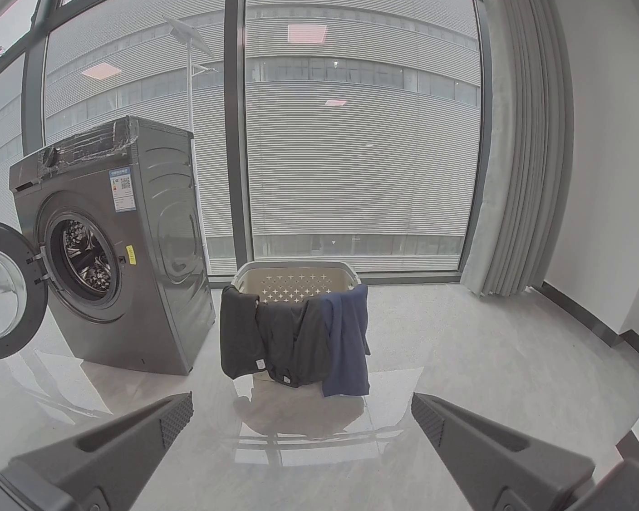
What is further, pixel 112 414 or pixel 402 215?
pixel 402 215

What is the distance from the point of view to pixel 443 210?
145.0 cm

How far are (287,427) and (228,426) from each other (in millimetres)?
173

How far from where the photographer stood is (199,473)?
1.310ft

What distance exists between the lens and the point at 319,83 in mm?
1118

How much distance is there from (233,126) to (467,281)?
158.5 cm

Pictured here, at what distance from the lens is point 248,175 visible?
1237 millimetres

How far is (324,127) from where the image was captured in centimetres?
120.4

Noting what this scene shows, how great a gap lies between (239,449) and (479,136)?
6.480 feet

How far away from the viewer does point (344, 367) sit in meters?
0.61

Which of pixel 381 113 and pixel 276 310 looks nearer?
pixel 276 310

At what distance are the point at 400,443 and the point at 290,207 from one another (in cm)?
119.8

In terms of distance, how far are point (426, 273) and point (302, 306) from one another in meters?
1.22

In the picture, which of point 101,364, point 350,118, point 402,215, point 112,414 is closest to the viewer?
point 112,414

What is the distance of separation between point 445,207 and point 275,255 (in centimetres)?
112.4

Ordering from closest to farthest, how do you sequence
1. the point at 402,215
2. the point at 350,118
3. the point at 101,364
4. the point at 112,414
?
1. the point at 112,414
2. the point at 101,364
3. the point at 350,118
4. the point at 402,215

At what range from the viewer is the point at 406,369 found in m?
0.80

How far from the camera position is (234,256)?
1.36m

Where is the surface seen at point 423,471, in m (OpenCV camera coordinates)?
(0.288, 0.549, 0.443)

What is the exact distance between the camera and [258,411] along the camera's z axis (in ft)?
2.01

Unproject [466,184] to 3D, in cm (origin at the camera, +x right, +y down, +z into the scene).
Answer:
(96.1, -47.5, 140.8)

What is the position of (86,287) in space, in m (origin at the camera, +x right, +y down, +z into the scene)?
(-0.828, 0.094, 0.604)
